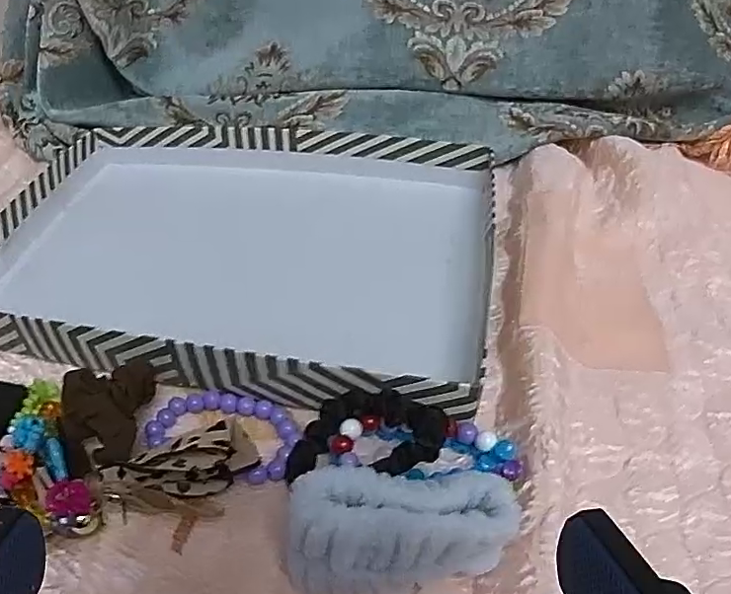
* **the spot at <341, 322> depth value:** 13.4 inches
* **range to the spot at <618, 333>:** 13.2 inches
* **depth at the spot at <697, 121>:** 19.5 inches
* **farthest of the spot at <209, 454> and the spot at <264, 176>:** The spot at <264, 176>
